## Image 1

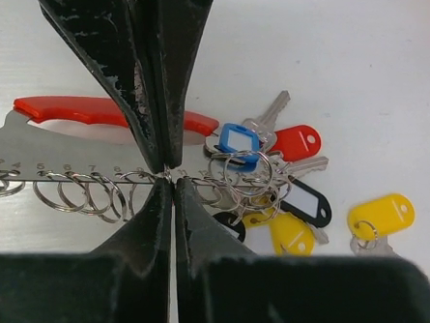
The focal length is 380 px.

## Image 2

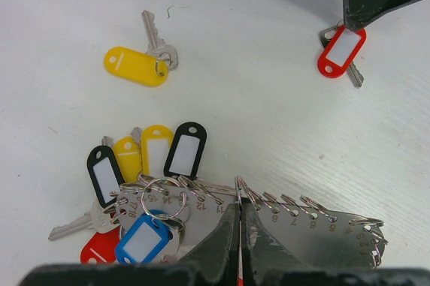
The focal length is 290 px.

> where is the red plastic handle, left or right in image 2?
right
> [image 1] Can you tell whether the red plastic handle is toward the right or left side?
left
